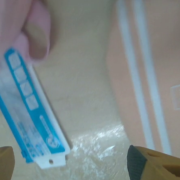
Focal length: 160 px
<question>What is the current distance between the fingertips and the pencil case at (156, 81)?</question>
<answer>10.7 cm in a straight line.</answer>
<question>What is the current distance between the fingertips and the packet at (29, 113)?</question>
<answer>14.5 cm in a straight line.</answer>
